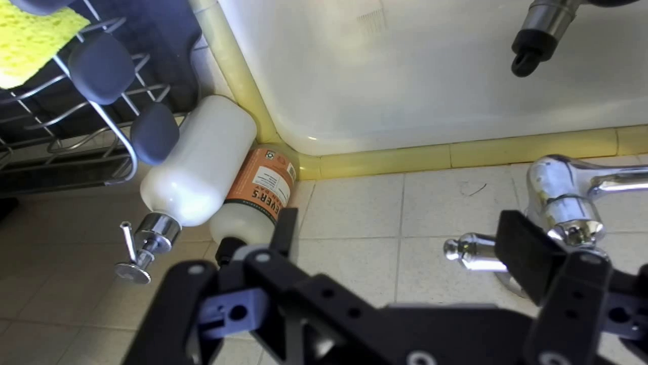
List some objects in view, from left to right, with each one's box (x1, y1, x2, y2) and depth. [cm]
yellow sponge: [0, 0, 90, 89], 21.7 cm
metal dish rack: [0, 0, 171, 197], 38.3 cm
white soap dispenser: [115, 95, 256, 283], 32.5 cm
orange label soap bottle: [210, 144, 298, 265], 38.2 cm
chrome faucet: [443, 155, 648, 296], 22.2 cm

